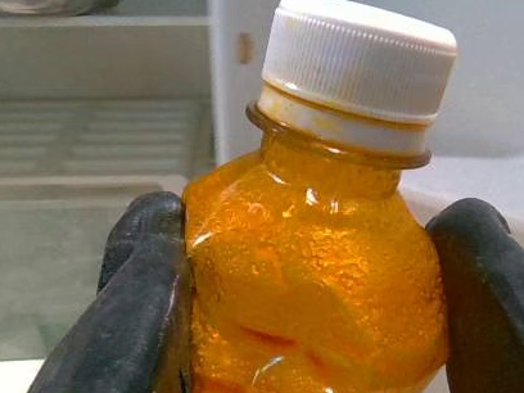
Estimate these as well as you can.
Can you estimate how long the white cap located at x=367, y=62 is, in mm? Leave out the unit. 27
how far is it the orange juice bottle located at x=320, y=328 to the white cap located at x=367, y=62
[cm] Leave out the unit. 3.8
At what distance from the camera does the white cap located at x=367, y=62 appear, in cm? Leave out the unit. 7.0
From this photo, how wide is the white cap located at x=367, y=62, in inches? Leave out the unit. 0.7
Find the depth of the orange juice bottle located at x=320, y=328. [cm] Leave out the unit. 7.6
